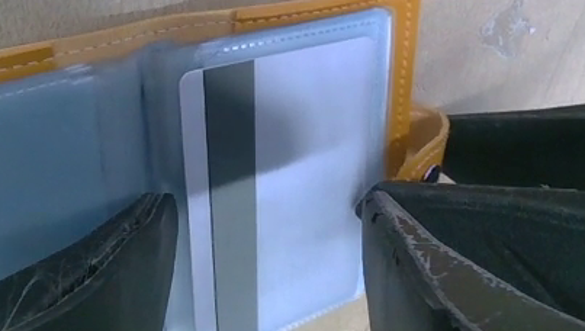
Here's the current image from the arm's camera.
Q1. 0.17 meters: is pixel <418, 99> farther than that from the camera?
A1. yes

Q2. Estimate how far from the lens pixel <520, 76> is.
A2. 25.1 centimeters

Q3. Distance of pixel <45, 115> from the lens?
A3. 12.1 centimeters

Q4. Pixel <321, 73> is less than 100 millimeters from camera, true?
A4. no

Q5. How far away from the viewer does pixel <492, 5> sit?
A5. 21.8 centimeters

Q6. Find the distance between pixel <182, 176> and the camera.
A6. 14.5 centimeters

